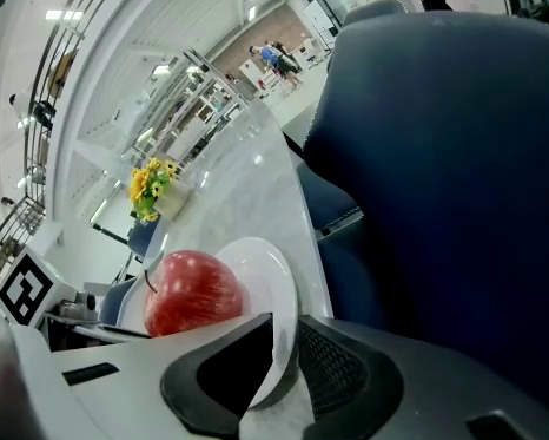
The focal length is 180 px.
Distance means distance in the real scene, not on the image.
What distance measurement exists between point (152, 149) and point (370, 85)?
10.220 feet

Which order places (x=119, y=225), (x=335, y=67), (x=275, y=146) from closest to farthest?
1. (x=335, y=67)
2. (x=275, y=146)
3. (x=119, y=225)

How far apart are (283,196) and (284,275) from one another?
3.55 inches

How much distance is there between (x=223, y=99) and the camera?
7.628 feet

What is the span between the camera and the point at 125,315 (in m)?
0.385

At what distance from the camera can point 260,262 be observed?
0.462 ft

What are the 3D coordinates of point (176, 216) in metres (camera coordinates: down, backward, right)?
(-0.013, -0.521, -0.308)

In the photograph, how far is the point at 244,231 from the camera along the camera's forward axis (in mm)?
203

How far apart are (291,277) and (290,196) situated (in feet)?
0.288

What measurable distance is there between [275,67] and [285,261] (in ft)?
18.157

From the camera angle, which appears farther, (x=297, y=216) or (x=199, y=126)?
(x=199, y=126)

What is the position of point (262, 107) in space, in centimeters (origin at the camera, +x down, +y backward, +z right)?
(-36.0, -52.4, -4.2)

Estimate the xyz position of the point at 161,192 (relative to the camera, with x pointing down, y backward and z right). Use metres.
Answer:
(-0.076, -0.438, -0.304)

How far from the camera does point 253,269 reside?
143 mm

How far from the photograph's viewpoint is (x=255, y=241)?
6.01 inches

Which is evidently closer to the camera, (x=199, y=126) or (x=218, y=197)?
(x=218, y=197)

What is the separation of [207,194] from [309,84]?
483.8 centimetres

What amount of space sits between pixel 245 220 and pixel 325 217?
349 millimetres

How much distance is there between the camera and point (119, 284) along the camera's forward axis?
57.4 centimetres

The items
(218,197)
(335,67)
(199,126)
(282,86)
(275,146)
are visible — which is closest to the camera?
(335,67)

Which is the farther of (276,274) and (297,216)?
(297,216)

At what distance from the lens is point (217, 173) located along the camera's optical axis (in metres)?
0.421

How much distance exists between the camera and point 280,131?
0.298 m
